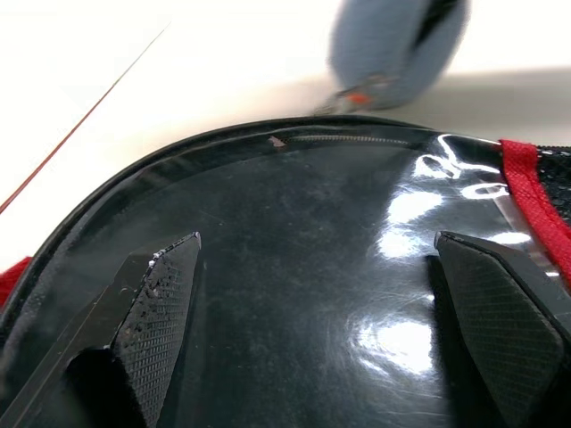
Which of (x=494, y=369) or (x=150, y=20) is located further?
(x=150, y=20)

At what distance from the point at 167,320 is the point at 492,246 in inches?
2.93

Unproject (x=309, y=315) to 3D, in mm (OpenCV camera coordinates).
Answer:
(6, 27, 96)

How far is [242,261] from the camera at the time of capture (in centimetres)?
10.9

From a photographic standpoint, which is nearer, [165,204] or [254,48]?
[165,204]

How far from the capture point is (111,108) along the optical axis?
0.19 metres

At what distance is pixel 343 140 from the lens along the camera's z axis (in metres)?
0.14

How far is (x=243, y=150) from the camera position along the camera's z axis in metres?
0.15

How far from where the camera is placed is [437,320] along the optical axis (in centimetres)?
9.3

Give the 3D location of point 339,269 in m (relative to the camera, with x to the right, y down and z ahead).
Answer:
(0.016, 0.016, 0.106)

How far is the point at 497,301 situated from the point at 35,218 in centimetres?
15.0

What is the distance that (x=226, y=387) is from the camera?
0.09 m

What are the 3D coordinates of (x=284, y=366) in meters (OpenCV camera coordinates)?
(0.000, 0.037, 0.087)

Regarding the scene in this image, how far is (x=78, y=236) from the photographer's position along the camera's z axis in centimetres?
11.6

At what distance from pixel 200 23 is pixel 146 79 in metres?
0.10

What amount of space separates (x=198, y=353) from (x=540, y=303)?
0.249ft

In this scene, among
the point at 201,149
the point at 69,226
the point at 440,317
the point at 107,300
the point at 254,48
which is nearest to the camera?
the point at 107,300

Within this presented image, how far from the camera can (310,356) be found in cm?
8.8

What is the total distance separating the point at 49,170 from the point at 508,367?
17.8 cm

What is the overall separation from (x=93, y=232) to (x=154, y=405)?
71 mm

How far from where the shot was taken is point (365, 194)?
0.12 meters

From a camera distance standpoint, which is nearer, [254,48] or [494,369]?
[494,369]

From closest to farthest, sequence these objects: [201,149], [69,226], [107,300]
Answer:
[107,300] < [69,226] < [201,149]
